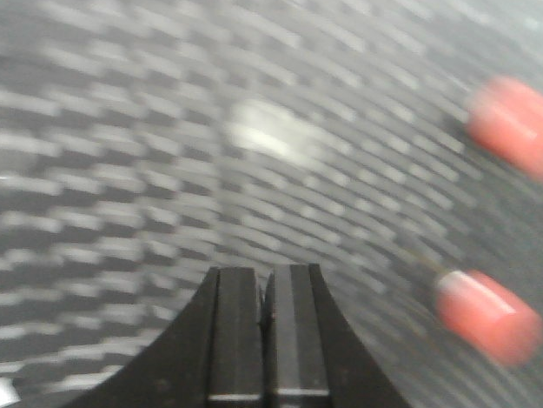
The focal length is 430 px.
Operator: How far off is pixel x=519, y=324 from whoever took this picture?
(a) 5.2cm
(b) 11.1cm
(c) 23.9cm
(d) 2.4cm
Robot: (c)
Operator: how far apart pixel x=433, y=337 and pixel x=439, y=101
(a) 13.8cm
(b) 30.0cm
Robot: (a)
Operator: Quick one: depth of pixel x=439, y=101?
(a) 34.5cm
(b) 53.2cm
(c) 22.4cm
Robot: (c)
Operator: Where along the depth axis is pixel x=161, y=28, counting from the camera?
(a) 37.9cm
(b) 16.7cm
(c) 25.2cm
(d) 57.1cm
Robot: (b)
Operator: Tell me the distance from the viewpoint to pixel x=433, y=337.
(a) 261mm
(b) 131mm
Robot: (a)
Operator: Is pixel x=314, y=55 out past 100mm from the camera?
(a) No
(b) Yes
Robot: (b)
